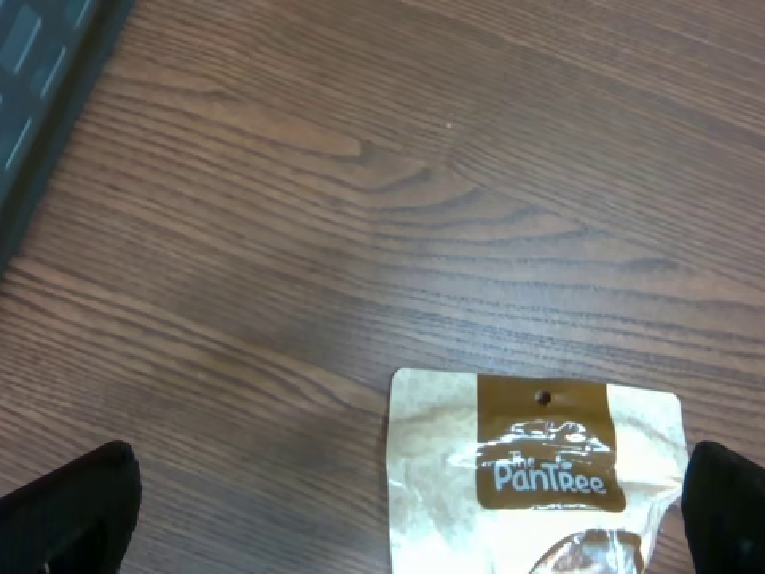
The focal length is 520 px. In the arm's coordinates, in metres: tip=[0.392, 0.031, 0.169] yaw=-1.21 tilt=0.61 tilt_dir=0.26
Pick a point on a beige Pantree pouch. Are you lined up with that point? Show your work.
Beige Pantree pouch: at (537, 463)
Spot straight below the gripper: (375, 403)
Error right in the picture ~ 0.078 m
Error up in the picture ~ -0.026 m
Picture right, in the arm's axes = (cos(yaw), sin(yaw)) = (cos(-1.21), sin(-1.21)) = (0.353, -0.936)
Picture up, in the arm's axes = (-sin(yaw), cos(yaw)) = (0.936, 0.353)
Move = error right * picture right + error up * picture up = 0.078 * (0.353, -0.936) + (-0.026) * (0.936, 0.353) = (0.003, -0.082) m
Target = tip + move = (0.392, 0.031) + (0.003, -0.082) = (0.395, -0.051) m
Distance to move = sqrt(0.003**2 + (-0.082)**2) = 0.082 m
Lined up (within 0.02 m)? 0.082 >= 0.02, so no
